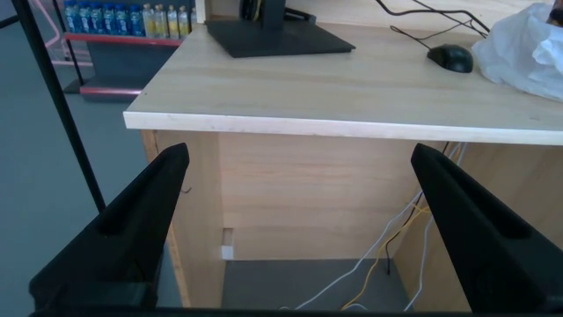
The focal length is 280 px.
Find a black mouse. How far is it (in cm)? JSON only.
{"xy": [450, 56], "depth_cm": 46.1}
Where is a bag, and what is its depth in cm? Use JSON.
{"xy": [519, 55], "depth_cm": 38.5}
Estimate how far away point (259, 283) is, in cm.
110.0
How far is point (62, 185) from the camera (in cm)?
129.0
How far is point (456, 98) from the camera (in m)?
0.39
